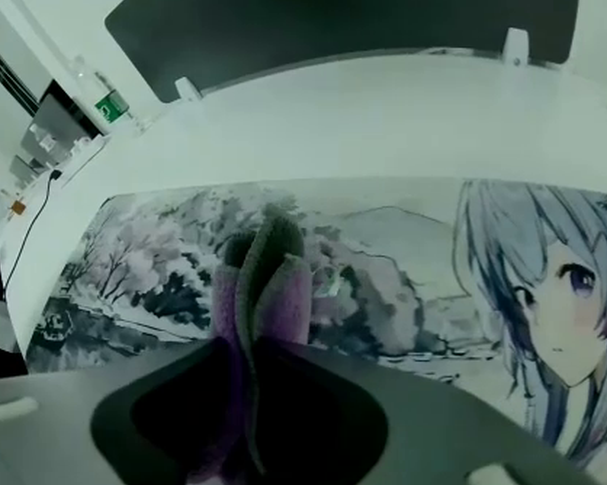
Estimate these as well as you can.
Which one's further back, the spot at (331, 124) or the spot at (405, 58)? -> Looks like the spot at (405, 58).
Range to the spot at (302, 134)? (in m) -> The camera is 0.22m from the spot at (302, 134).
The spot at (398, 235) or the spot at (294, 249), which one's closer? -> The spot at (294, 249), by the look of it.
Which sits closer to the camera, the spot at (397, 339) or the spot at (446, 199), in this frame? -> The spot at (397, 339) is nearer the lens.
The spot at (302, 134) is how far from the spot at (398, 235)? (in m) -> Estimated: 0.15m.
